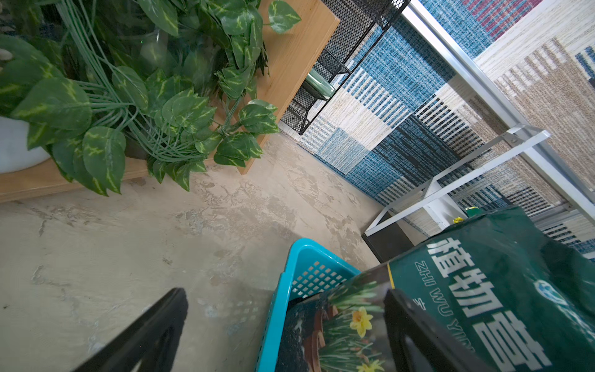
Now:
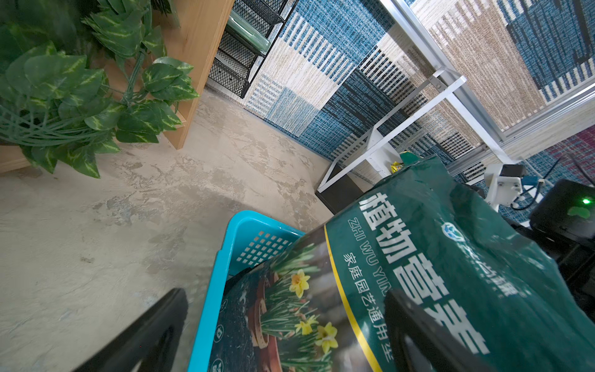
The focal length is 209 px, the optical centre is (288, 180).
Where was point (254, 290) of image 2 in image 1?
[311, 321]
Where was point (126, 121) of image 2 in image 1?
[224, 147]
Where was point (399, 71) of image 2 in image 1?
[458, 119]
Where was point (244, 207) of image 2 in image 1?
[295, 236]
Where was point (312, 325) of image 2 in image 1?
[376, 371]
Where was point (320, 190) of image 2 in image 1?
[369, 231]
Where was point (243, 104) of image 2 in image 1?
[296, 140]
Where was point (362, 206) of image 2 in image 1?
[430, 250]
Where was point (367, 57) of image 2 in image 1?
[424, 104]
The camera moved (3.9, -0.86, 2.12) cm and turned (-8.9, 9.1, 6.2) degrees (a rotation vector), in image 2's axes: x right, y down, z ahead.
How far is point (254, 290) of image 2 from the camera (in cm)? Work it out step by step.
In image 1: (311, 321)
Lens distortion: small, but non-square pixels can throw off triangulation
Depth by eye ~ 23.9 cm
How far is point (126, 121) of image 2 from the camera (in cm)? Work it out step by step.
In image 1: (224, 147)
Lens distortion: small
With the camera's turn undone = (224, 147) rotated by (8.9, -9.1, -6.2) degrees = (177, 119)
Shift in x = 177 - 126 = 51 px
Pixels from centre = 177 - 288 = -111 px
Depth = (focal length * move right - pixels from centre * move ahead) / shift = (209 * 3.9 - (-111) * 2.12) / 51 = (815.1 - (-235.32)) / 51 = 1050.42 / 51 = 20.6 cm
